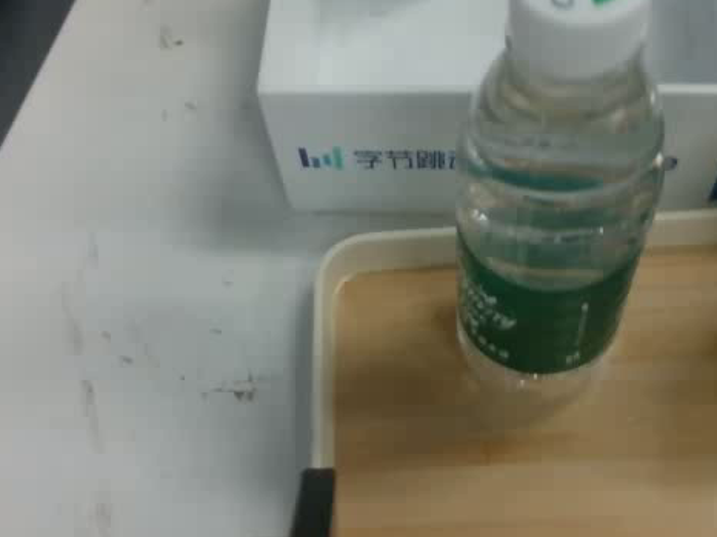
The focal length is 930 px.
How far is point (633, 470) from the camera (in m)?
0.350
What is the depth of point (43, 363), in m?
0.395
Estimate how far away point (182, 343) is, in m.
0.394
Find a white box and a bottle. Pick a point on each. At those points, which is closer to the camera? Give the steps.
White box: at (376, 62), depth: about 45.1 cm
Bottle: at (560, 146), depth: about 24.0 cm
Compare the depths: 24.0 < 45.1
Closer to the camera: bottle
